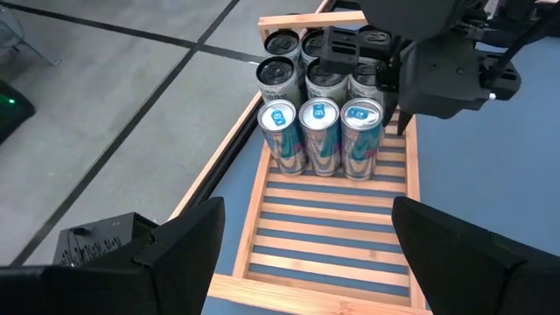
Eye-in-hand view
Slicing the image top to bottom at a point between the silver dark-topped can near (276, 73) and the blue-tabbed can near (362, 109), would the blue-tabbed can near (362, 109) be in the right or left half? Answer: right
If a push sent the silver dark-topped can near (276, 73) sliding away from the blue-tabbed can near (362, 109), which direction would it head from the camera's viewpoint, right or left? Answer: left
